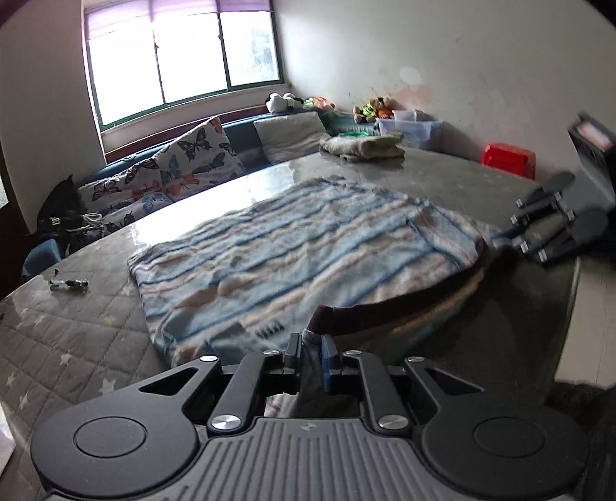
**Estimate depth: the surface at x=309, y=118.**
The z-distance from the camera to the surface at x=309, y=118 is 2.20 m.

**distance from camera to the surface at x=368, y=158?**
The picture puts the surface at x=368, y=158 at a depth of 0.68 m.

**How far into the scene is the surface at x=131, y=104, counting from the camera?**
The surface at x=131, y=104 is at a depth of 2.02 m.

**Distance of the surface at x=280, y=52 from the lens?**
The camera sees the surface at x=280, y=52 at a depth of 2.64 m.

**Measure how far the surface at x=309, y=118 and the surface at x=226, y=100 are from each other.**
The actual distance between the surface at x=309, y=118 and the surface at x=226, y=100 is close to 1.00 m.

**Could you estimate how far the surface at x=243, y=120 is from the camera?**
The camera sees the surface at x=243, y=120 at a depth of 2.15 m.

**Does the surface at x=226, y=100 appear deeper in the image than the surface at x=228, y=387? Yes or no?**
Yes.

